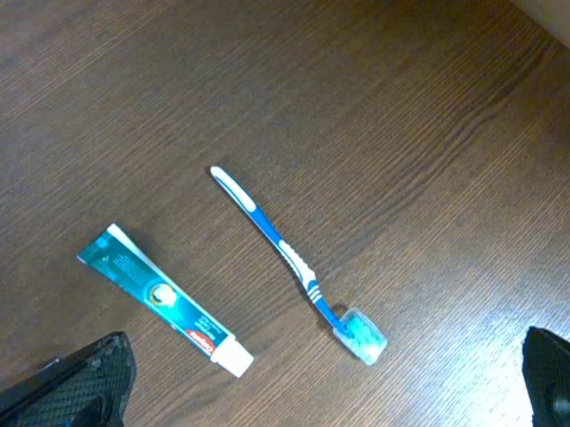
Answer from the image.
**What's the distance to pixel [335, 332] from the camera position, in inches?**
Approx. 11 in

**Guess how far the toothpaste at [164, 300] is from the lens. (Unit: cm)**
Approx. 28 cm

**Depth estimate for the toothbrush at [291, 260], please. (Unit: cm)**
Approx. 29 cm

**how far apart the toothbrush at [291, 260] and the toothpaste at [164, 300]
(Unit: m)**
Approx. 0.09 m

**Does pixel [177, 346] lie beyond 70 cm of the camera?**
No

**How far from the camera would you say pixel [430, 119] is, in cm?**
Approx. 32 cm

